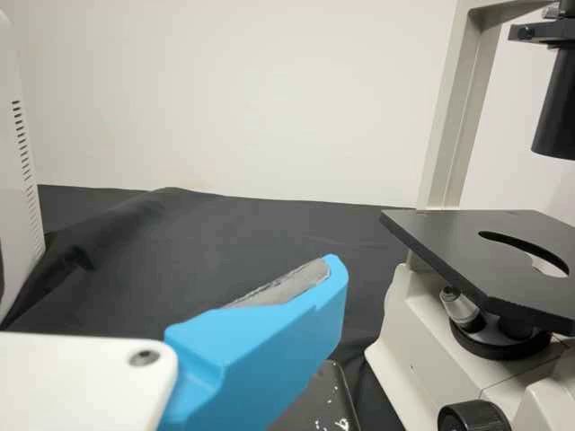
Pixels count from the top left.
Let me know the depth of the microscope stage seen at (485, 252). I need it in m. No need to be exact. Answer in JSON. Answer: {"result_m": 0.31}
The spot at (263, 278) vs the spot at (181, 108): is the first one farther from the camera? Answer in JSON. Answer: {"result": false}
Need the closer of the spot at (66, 97) and the spot at (465, 274) to the camera. Answer in JSON. Answer: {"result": "spot at (465, 274)"}
